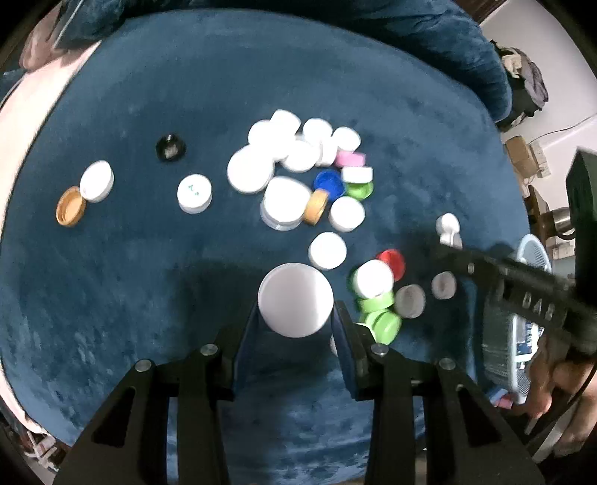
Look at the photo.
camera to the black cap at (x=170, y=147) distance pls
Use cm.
Somewhere near 17.4 cm.
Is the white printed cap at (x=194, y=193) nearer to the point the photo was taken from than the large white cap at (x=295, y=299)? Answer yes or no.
no
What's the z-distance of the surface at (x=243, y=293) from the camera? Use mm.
Approximately 172 mm.
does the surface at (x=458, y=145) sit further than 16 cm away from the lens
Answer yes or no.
yes
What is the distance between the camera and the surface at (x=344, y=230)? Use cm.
It's 20.0 cm away.
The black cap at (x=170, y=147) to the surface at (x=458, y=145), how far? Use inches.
Somewhere around 16.7 in.
